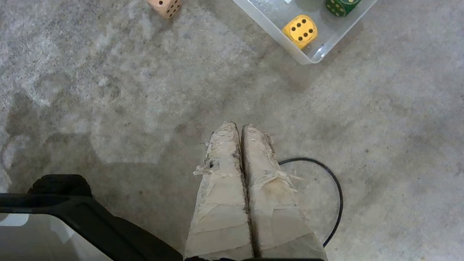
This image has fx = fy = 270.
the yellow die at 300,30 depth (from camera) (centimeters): 46.9
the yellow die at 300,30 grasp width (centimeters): 5.0
